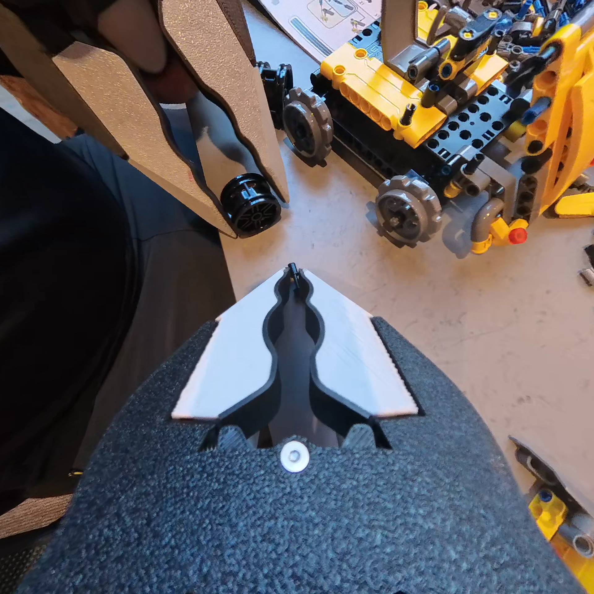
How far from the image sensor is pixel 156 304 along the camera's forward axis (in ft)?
0.842

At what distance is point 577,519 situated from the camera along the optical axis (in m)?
0.104

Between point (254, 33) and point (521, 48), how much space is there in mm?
196

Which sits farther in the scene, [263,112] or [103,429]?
[103,429]

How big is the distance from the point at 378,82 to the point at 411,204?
0.237 ft

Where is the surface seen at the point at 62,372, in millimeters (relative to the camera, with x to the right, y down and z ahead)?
(-192, 62, 205)

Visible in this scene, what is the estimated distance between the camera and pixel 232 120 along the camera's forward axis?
0.424 feet

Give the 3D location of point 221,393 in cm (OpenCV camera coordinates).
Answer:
(-2.1, 2.6, 6.8)

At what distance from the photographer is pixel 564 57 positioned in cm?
8.3

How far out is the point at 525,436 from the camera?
0.424 ft

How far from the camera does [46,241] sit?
0.186 m

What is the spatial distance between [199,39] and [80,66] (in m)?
0.051

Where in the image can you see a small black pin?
(293, 273)

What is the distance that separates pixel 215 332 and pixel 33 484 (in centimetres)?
30.7

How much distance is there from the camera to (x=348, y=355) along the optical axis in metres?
0.081

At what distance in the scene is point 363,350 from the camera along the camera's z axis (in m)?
0.083

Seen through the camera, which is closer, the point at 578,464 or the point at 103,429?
the point at 578,464

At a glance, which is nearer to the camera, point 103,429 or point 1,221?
point 1,221
